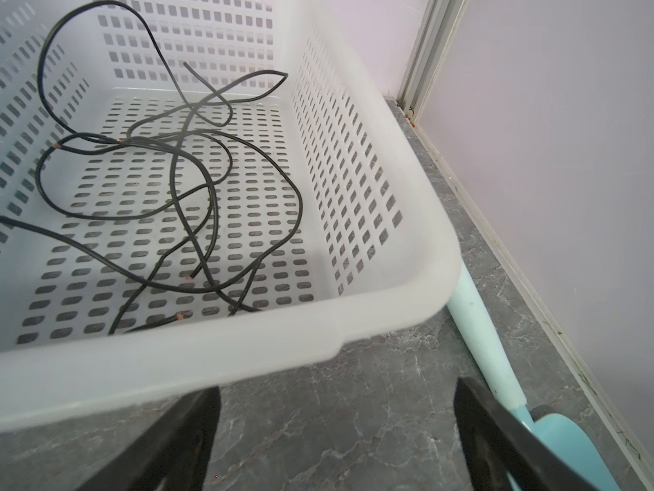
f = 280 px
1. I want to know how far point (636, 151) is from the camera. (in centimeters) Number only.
19.8
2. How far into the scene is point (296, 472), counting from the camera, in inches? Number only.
5.9
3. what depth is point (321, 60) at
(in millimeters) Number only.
239
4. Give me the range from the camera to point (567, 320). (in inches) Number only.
9.5
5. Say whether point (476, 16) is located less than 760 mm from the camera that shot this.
Yes.
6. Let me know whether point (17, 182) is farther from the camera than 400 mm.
No.
